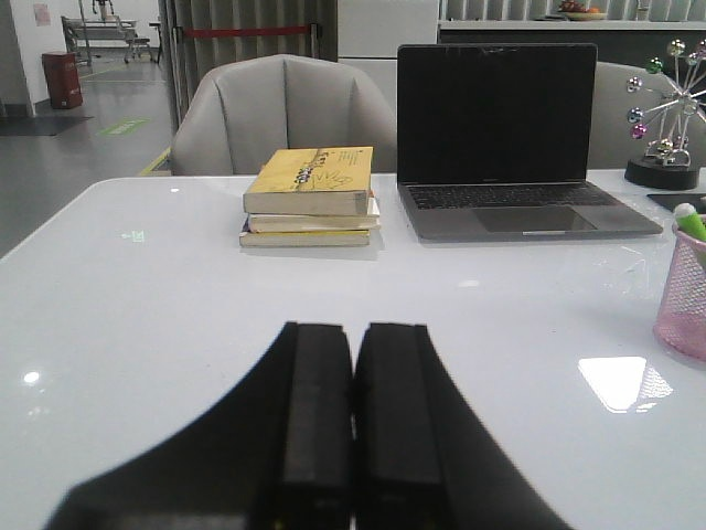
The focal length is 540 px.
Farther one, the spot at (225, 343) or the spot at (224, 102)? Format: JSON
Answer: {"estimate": "spot at (224, 102)"}
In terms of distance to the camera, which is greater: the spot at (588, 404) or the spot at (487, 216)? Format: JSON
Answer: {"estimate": "spot at (487, 216)"}
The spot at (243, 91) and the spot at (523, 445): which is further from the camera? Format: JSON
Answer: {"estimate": "spot at (243, 91)"}
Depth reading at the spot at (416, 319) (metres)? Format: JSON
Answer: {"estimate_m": 0.492}
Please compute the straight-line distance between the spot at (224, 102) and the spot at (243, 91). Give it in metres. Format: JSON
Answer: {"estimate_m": 0.047}
